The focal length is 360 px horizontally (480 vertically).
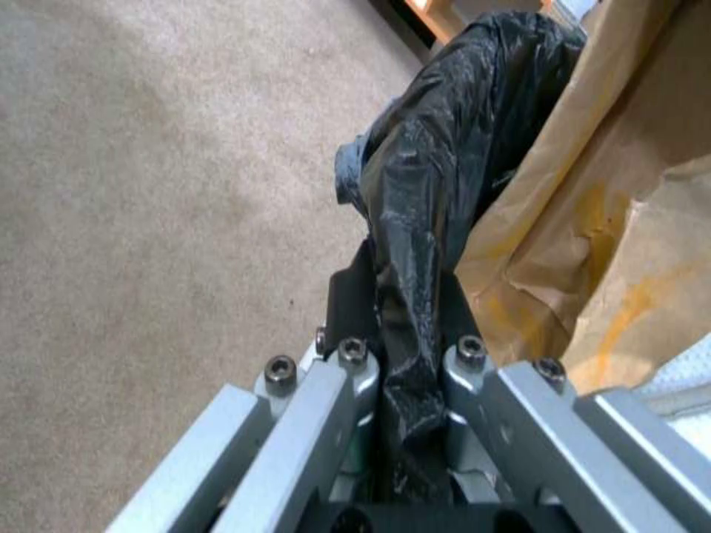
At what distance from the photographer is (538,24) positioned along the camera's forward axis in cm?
12.6

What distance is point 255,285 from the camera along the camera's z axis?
0.580m

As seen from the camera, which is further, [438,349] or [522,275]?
[522,275]

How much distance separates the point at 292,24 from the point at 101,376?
0.859m

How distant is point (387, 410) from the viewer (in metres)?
0.088

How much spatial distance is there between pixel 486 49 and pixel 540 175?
0.048 meters

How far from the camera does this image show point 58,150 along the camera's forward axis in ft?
1.671

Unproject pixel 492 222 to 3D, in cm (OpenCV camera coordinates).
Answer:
(5.9, -1.4, 15.6)

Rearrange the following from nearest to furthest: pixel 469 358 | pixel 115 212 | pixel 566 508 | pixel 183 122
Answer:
pixel 566 508
pixel 469 358
pixel 115 212
pixel 183 122

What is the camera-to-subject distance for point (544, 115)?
0.445ft

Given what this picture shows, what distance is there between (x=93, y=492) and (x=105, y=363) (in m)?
0.108

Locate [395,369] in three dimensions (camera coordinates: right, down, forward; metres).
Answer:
(0.010, 0.019, 0.088)

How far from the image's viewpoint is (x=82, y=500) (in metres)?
0.367

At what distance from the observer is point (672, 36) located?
0.123 metres

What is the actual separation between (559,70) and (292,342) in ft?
1.612

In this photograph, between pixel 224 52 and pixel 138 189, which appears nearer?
pixel 138 189

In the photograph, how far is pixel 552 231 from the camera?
166mm

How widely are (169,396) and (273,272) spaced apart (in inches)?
8.60

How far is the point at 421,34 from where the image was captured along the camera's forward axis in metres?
1.511

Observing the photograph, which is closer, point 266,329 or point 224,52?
point 266,329

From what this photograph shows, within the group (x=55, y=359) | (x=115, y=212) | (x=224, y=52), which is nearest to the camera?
(x=55, y=359)

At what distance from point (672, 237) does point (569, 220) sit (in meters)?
0.035

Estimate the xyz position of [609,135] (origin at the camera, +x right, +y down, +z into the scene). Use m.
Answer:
(0.101, -0.038, 0.142)
